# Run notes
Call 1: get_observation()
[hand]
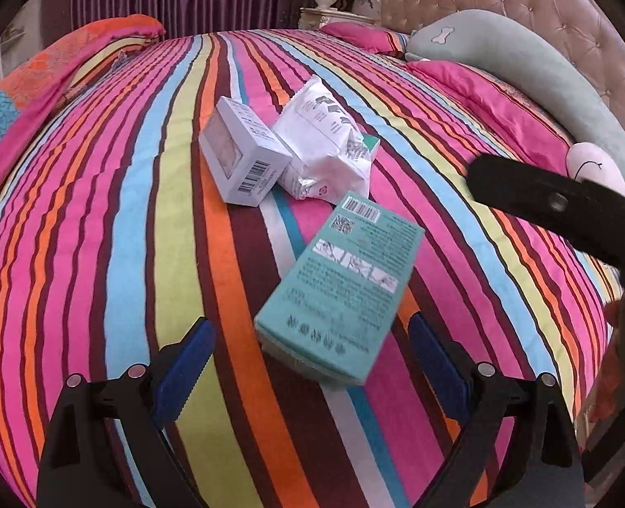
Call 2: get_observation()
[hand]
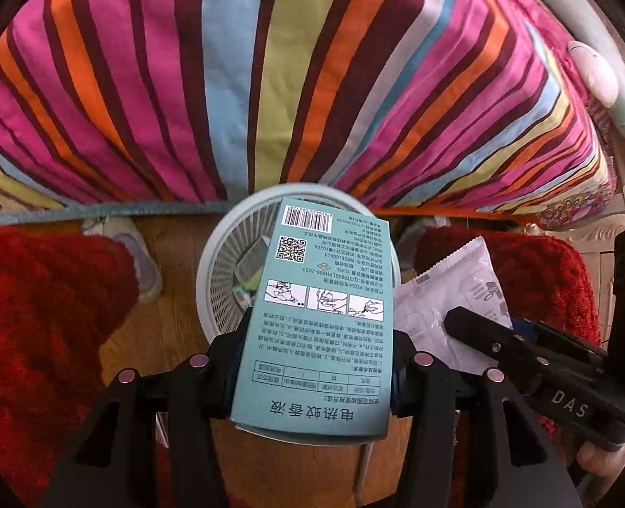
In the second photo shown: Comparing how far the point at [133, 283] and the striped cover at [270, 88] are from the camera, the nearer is the striped cover at [270, 88].
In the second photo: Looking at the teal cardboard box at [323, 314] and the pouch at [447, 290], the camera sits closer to the teal cardboard box.
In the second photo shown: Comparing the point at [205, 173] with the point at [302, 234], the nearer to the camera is the point at [302, 234].
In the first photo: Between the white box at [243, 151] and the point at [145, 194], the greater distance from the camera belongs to the point at [145, 194].
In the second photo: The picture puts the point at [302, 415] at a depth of 5.7 cm.
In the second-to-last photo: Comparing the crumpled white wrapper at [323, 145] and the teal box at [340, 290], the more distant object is the crumpled white wrapper.
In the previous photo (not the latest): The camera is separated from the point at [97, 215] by 14.9 cm.
